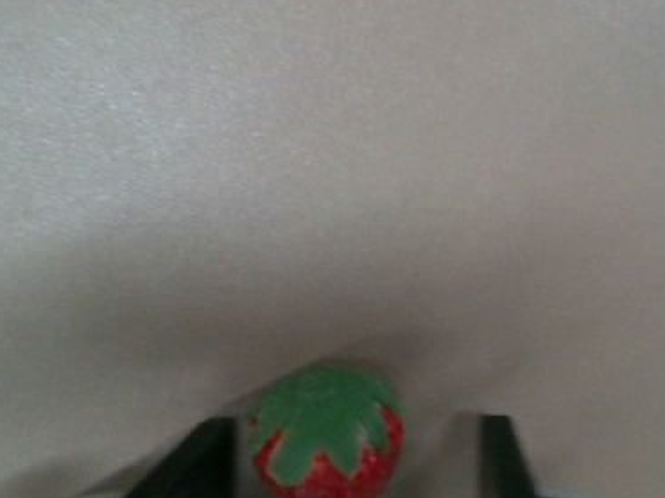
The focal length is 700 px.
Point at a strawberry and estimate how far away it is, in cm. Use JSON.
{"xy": [325, 443], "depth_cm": 13.0}
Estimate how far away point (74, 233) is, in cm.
14.2
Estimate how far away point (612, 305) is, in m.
0.175
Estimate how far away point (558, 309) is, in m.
0.171
